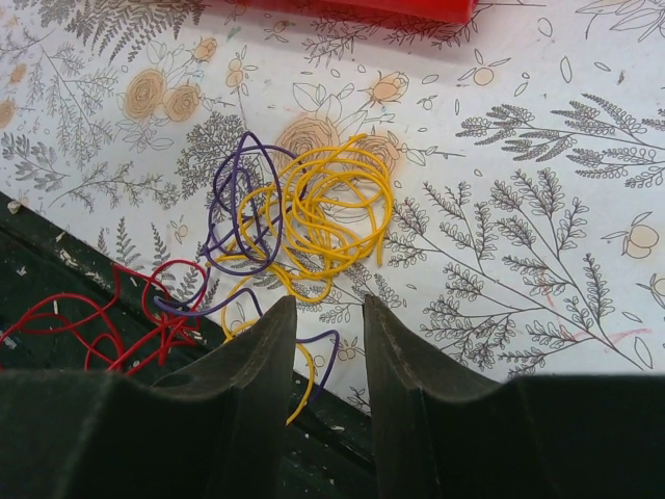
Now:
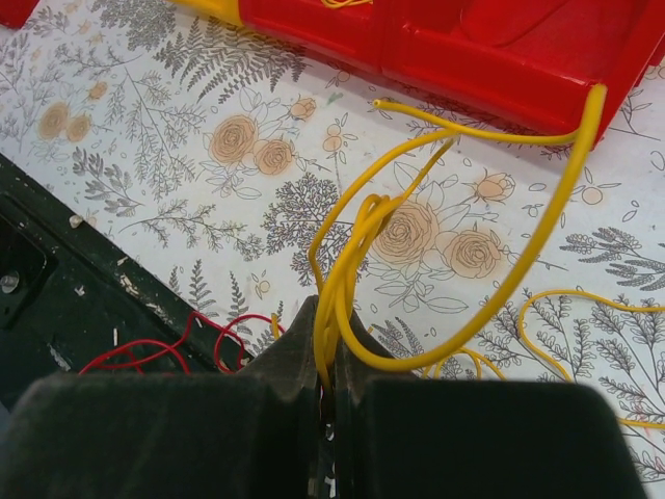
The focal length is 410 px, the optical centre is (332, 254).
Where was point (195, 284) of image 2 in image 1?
[121, 241]
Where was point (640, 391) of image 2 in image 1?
[542, 263]
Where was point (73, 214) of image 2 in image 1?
[9, 200]
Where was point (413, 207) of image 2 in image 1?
[313, 124]
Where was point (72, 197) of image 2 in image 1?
[4, 181]
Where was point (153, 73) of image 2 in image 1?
[66, 45]
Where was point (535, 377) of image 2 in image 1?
[441, 269]
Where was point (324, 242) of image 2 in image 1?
[234, 176]
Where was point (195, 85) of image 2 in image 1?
[106, 49]
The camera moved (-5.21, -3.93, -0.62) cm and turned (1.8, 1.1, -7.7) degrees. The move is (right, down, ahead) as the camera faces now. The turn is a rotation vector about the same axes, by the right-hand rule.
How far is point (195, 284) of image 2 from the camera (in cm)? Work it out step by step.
Same point in image 1: (121, 241)
Lens distortion: small
With the camera's turn undone = (121, 241) rotated by (-1.8, -1.1, 7.7) degrees = (114, 225)
Parallax in x = 114 - 195 = -81 px
Pixels from centre = 114 - 332 = -218 px
Depth = (focal length × move right - pixels from centre × move ahead) / parallax = (410 × (-5.21) - (-218) × (-0.62)) / (-81) = (-2136.1 - 135.16) / (-81) = -2271.26 / (-81) = 28.0 cm
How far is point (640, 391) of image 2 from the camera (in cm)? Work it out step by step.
Same point in image 1: (542, 263)
Lens distortion: small
With the camera's turn undone = (542, 263) rotated by (-1.8, -1.1, 7.7) degrees = (529, 303)
Parallax in x = 529 - 640 = -111 px
Pixels from centre = 529 - 332 = 197 px
Depth = (focal length × move right - pixels from centre × move ahead) / parallax = (410 × (-5.21) - 197 × (-0.62)) / (-111) = (-2136.1 - (-122.14)) / (-111) = -2013.96 / (-111) = 18.1 cm
